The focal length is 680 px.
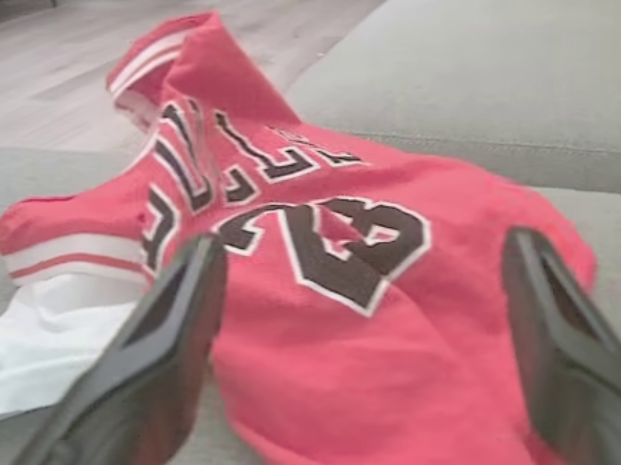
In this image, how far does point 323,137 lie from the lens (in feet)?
1.240

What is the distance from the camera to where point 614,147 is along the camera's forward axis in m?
0.617

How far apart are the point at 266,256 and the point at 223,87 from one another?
0.129 metres

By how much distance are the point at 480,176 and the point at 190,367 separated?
255 mm

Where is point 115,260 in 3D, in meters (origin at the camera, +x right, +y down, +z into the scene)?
(-0.082, 0.012, 0.297)

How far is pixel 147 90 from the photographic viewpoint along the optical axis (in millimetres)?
373

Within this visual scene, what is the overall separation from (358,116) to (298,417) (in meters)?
0.491

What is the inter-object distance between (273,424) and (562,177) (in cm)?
47.1

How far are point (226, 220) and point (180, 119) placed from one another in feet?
0.197

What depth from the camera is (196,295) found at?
0.325ft

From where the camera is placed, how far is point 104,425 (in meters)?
0.079

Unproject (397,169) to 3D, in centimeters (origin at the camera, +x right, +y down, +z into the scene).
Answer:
(4.3, -3.1, 33.6)

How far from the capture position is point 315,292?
0.846 ft

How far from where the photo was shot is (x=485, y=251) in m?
0.283

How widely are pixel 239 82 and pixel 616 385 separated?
31.8 centimetres

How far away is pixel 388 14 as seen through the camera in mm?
1101

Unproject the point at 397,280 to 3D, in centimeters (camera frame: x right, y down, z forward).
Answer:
(3.5, 1.9, 27.3)

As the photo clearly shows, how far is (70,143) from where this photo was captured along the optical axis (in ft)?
5.224
